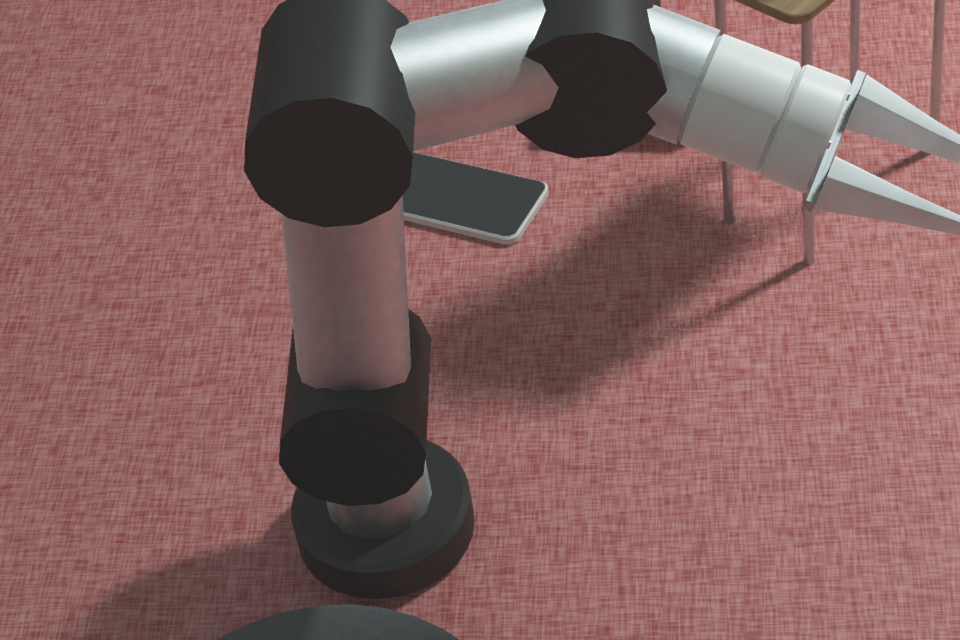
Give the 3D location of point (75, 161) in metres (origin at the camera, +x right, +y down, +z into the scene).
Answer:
(-0.329, -0.129, 1.728)

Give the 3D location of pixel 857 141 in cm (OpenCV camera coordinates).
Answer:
(29.0, -13.7, 163.4)

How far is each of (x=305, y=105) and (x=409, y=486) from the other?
30.3 cm

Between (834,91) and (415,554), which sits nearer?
(834,91)

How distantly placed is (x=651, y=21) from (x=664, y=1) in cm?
60.7

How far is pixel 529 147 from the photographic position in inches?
65.92

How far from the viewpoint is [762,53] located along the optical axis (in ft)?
3.92

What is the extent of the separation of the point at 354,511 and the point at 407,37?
0.34 m

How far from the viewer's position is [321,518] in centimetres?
138.0

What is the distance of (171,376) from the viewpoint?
1539 mm

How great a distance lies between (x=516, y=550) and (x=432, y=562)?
0.06m

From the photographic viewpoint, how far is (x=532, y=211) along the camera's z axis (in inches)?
63.37

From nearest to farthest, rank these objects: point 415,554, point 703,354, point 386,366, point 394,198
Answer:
point 394,198 < point 386,366 < point 415,554 < point 703,354

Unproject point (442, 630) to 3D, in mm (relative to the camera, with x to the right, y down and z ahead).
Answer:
(-23, 193, 1322)

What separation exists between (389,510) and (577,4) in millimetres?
359

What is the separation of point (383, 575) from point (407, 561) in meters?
0.02

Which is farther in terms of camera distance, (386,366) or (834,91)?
(386,366)

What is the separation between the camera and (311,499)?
54.83 inches

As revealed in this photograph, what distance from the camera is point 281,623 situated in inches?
52.85

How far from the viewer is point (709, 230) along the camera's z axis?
1.58 metres

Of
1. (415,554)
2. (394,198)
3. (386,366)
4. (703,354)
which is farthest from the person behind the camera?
(703,354)

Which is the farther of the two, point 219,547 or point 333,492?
point 219,547

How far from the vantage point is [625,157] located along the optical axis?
5.422 feet
